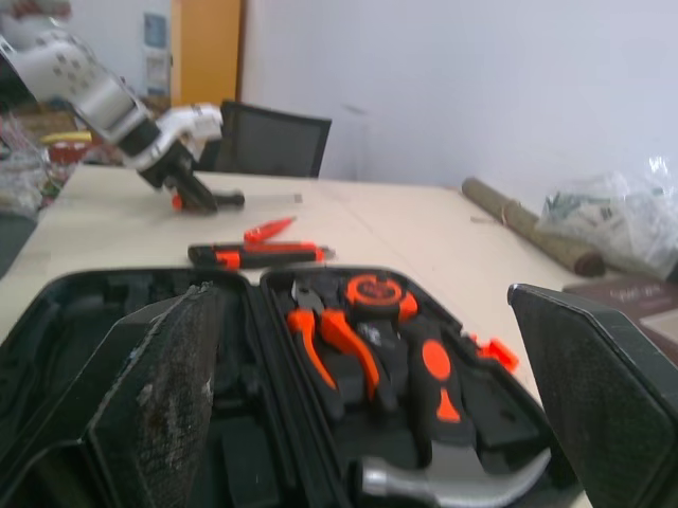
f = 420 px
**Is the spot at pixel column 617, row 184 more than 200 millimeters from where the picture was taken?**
Yes.

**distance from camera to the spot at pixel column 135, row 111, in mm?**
Close to 427 millimeters.

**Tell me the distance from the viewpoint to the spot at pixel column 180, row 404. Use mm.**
It's roughly 71 millimeters from the lens.

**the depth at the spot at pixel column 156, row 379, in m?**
Estimated at 0.063 meters.

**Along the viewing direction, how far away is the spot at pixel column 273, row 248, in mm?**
443 millimeters from the camera.

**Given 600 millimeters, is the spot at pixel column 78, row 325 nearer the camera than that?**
Yes.

